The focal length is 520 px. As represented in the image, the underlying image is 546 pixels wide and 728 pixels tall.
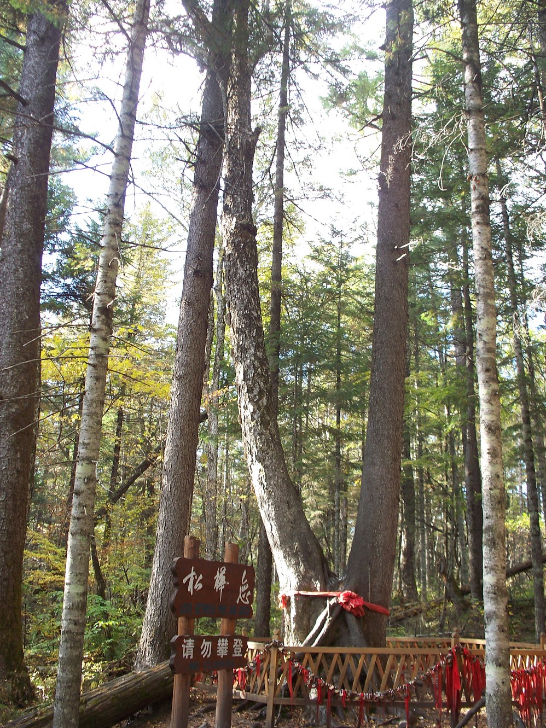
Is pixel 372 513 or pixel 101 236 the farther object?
pixel 372 513

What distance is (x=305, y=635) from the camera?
21.7ft

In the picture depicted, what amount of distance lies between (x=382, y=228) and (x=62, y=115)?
21.8ft

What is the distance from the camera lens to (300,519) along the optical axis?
7086 millimetres

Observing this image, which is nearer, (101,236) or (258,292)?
(101,236)

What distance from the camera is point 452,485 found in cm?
1872

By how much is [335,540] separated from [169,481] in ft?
48.8

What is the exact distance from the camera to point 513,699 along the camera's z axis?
5.93 metres

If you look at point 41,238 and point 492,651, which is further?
point 41,238

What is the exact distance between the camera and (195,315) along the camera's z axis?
870 cm

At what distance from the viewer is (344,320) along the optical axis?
1758cm

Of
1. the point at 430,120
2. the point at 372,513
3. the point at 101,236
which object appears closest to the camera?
the point at 101,236

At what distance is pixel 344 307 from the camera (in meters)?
17.5

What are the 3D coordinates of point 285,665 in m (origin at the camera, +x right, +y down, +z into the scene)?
(0.15, 3.56, 6.18)

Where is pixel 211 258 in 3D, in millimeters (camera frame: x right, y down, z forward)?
(-1070, -1836, 9102)

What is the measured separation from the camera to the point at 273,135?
13.8 m

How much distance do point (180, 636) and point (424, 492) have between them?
15955mm

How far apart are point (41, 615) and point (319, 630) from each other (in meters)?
6.53

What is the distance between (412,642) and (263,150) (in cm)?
1113

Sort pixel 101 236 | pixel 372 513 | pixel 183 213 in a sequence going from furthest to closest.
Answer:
pixel 183 213, pixel 372 513, pixel 101 236

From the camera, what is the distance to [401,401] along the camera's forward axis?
766 centimetres

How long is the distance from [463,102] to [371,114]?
252 centimetres

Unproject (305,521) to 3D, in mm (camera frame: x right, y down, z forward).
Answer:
(433, 2133, 7086)
